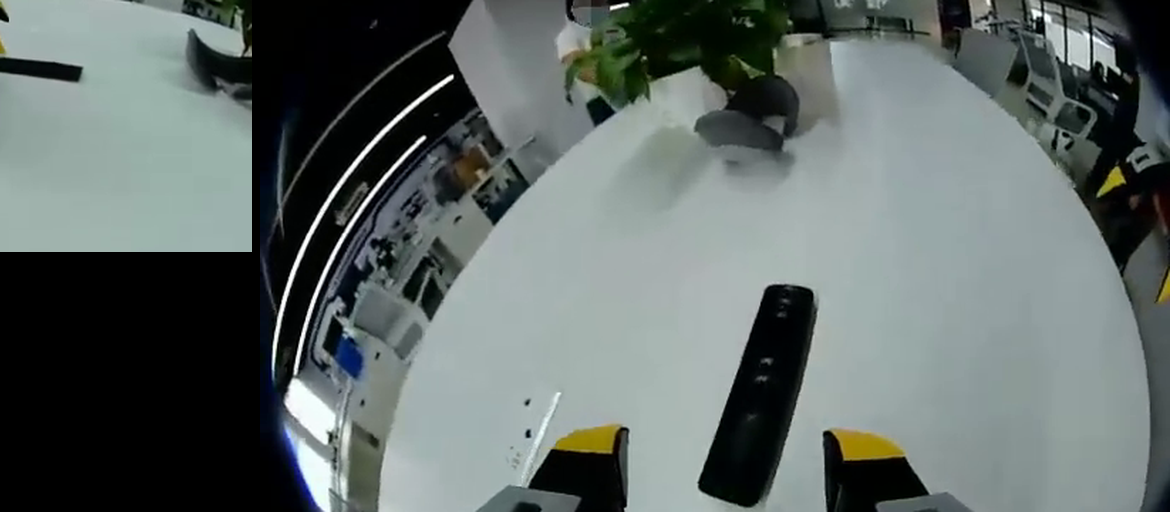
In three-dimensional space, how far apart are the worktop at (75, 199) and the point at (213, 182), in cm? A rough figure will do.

~15 centimetres.

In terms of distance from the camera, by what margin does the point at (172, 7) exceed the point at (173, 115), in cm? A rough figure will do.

~208 centimetres.

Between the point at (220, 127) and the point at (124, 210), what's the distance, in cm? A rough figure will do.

~21 centimetres.

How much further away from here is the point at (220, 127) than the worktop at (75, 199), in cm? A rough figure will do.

~15 centimetres.

